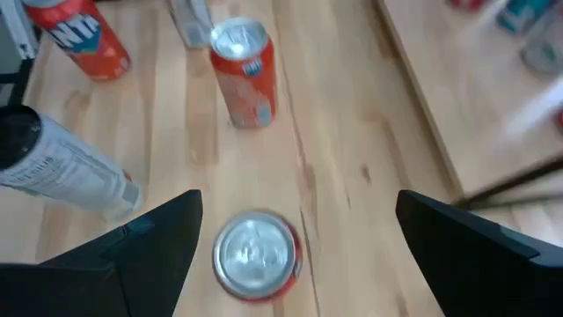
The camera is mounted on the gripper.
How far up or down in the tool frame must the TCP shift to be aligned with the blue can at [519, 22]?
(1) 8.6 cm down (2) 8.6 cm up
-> 2
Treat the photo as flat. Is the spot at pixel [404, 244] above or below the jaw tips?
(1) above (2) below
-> 2
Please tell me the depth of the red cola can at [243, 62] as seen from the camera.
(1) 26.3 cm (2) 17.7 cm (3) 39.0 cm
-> 1
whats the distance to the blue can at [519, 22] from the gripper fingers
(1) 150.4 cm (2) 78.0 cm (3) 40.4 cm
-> 3
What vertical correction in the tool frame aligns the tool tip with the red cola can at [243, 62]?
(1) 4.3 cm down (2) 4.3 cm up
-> 2
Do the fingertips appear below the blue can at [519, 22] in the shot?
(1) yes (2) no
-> 1
